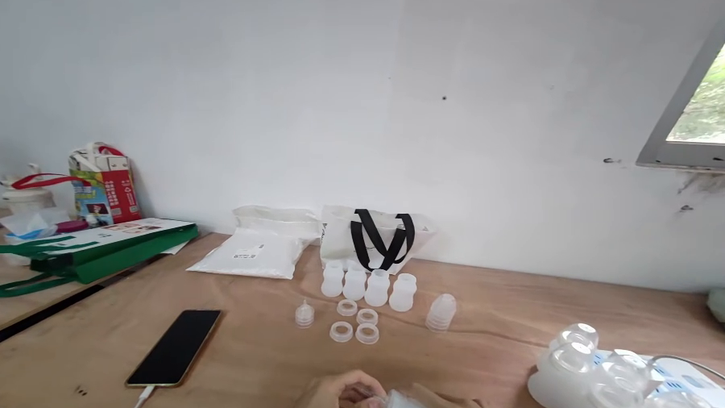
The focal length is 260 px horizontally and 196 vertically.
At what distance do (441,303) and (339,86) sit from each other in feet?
2.27

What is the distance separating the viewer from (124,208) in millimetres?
803

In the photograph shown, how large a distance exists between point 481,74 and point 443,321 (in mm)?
712

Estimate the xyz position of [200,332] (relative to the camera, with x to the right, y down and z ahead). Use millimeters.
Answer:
(-301, 316, 451)

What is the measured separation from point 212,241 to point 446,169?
767 millimetres

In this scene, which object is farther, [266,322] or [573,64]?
[573,64]

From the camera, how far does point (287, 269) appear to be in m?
0.63

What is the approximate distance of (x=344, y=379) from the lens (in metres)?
0.30

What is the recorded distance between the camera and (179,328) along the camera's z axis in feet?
1.50

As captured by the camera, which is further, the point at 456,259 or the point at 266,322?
the point at 456,259

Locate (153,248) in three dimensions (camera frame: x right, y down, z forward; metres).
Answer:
(-0.613, 0.172, 0.707)

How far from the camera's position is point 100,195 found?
0.74 meters

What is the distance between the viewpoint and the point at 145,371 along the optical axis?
1.221ft

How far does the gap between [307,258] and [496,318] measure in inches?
19.88

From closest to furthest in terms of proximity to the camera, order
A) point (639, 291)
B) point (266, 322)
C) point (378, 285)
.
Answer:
point (266, 322) < point (378, 285) < point (639, 291)

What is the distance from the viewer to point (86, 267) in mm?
546

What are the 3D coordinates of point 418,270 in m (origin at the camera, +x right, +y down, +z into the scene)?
(0.160, 0.252, 0.752)

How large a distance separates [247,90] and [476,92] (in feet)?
1.92

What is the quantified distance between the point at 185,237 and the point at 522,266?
1.06m

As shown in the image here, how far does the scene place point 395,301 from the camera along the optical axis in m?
0.56

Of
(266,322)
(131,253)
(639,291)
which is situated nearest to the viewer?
(266,322)

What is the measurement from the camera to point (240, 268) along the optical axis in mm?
627

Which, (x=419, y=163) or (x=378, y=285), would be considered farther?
(x=419, y=163)
